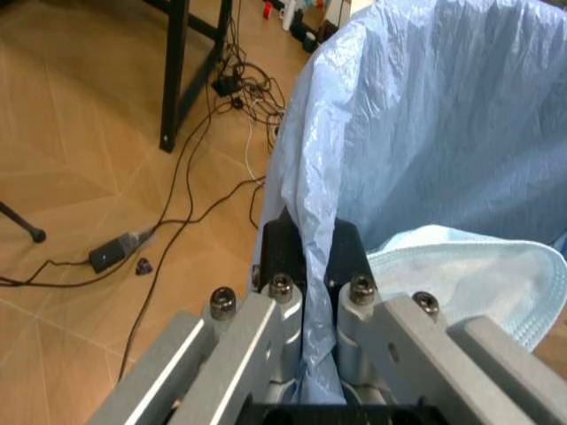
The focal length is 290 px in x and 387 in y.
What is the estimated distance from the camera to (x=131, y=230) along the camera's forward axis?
1.018 metres

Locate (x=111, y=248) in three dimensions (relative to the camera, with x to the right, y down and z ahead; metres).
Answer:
(-0.558, 0.080, 0.927)

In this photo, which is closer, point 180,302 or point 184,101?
point 180,302

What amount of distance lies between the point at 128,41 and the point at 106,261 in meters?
1.067

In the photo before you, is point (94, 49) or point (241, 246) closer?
point (241, 246)

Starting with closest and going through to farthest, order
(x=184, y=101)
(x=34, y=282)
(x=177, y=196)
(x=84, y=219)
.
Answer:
(x=34, y=282) → (x=84, y=219) → (x=177, y=196) → (x=184, y=101)

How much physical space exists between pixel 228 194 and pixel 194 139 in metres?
0.281

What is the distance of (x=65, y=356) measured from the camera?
77.3cm

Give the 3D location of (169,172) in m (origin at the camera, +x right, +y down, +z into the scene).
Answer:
(-0.477, -0.136, 1.208)

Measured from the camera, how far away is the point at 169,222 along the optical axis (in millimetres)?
1090

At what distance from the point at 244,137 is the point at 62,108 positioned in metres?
0.777

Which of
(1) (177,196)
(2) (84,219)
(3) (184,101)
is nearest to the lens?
(2) (84,219)

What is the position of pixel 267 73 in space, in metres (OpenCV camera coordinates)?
(-0.105, -0.707, 1.903)

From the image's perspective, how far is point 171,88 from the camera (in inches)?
42.44

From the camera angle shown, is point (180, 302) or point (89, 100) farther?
point (89, 100)

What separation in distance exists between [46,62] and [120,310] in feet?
3.216

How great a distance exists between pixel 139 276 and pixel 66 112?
66.2cm

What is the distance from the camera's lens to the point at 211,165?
1316mm

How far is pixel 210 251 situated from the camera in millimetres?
1095

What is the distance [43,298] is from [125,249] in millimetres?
230

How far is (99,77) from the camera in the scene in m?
1.328

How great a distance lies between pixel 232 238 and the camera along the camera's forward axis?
1.161 m

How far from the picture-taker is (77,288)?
0.864 metres
